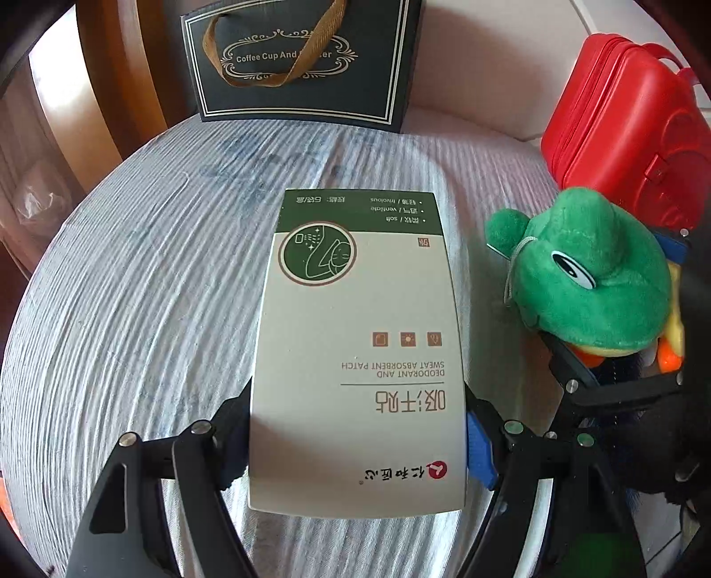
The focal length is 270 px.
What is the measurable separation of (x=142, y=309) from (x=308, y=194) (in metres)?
0.14

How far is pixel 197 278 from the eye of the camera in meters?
0.16

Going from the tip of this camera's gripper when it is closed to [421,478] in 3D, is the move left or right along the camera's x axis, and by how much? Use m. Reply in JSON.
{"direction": "right", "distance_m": 0.022}

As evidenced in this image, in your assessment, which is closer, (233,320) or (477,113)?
(233,320)

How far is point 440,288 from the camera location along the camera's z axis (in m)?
0.10

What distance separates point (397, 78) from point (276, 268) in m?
0.23

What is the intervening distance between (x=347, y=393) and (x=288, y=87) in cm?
29.9

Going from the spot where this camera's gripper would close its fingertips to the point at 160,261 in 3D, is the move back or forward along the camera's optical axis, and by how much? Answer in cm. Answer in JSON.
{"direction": "forward", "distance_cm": 3.4}

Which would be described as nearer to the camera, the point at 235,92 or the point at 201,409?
the point at 201,409

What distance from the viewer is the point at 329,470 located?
0.07 metres

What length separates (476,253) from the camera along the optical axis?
177 mm

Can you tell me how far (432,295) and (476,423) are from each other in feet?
0.16

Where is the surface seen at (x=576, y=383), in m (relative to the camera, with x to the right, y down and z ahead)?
(0.110, 0.041, 0.096)

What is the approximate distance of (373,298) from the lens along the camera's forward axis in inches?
3.89

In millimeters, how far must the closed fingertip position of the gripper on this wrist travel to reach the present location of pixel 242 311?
74

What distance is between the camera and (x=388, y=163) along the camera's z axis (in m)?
0.22

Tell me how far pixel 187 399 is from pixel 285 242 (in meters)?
0.10

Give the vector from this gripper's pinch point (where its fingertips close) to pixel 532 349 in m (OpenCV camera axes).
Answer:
(0.113, -0.004, 0.014)

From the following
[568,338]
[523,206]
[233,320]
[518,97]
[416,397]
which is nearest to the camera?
[416,397]

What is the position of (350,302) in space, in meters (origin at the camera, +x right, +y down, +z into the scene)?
(-0.001, 0.000, 0.098)

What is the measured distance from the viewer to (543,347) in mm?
145

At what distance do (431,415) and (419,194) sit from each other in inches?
3.84

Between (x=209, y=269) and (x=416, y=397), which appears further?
(x=209, y=269)

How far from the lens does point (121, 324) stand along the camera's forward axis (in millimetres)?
139

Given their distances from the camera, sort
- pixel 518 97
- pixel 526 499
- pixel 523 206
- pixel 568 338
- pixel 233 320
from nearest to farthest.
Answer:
1. pixel 526 499
2. pixel 568 338
3. pixel 233 320
4. pixel 523 206
5. pixel 518 97

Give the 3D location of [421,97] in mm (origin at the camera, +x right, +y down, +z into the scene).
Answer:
(94, -283, 291)

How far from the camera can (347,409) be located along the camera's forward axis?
0.08 metres
